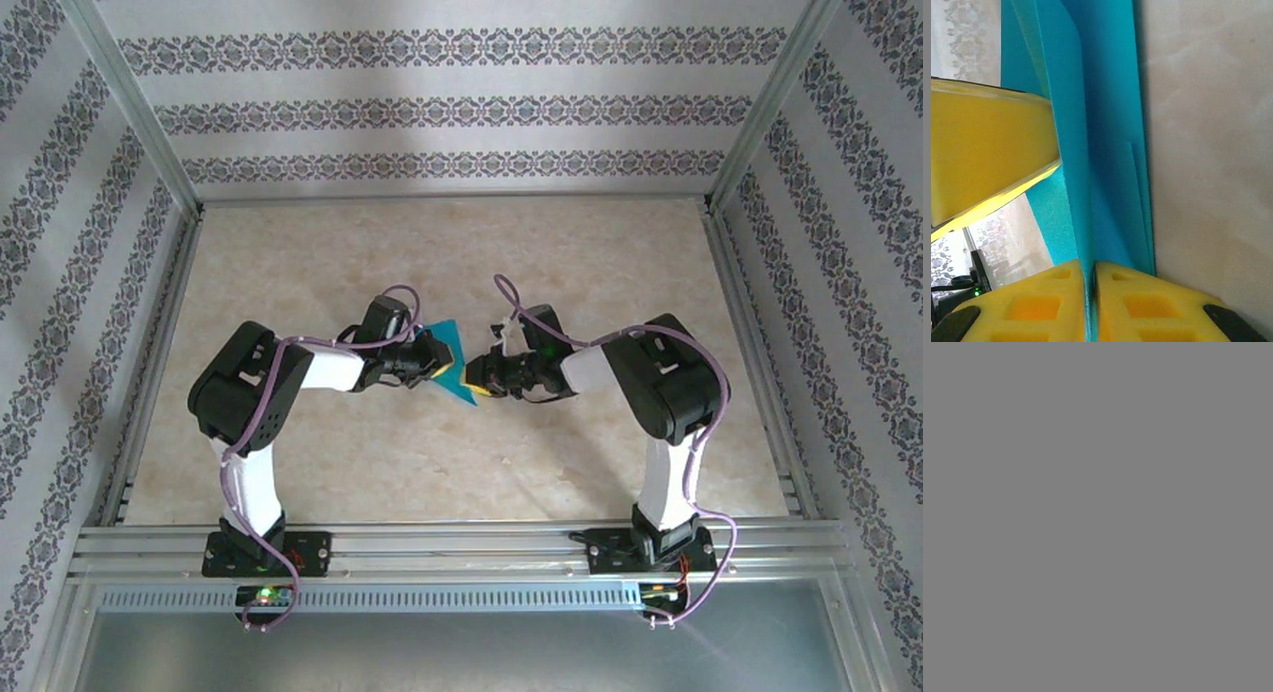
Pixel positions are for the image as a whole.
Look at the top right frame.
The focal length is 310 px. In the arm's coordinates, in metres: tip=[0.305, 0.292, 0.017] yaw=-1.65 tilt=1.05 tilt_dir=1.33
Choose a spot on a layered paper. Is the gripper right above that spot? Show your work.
Layered paper: at (1097, 124)
Spot straight below the gripper: (1124, 264)
Offset right in the picture ≈ -0.010 m
Offset up in the picture ≈ 0.044 m
Picture right, in the arm's axes = (cos(yaw), sin(yaw)) = (cos(-1.65), sin(-1.65)) = (-0.079, -0.997)
Picture up, in the arm's axes = (-sin(yaw), cos(yaw)) = (0.997, -0.079)
Move = offset right · picture right + offset up · picture up = -0.010 · (-0.079, -0.997) + 0.044 · (0.997, -0.079) = (0.045, 0.006) m
New position = tip + move = (0.305, 0.292) + (0.045, 0.006) = (0.350, 0.298) m
Length of the move = √(0.045² + 0.006²) = 0.045 m
Lined up (within 0.02 m)? 0.045 ≥ 0.02, so no
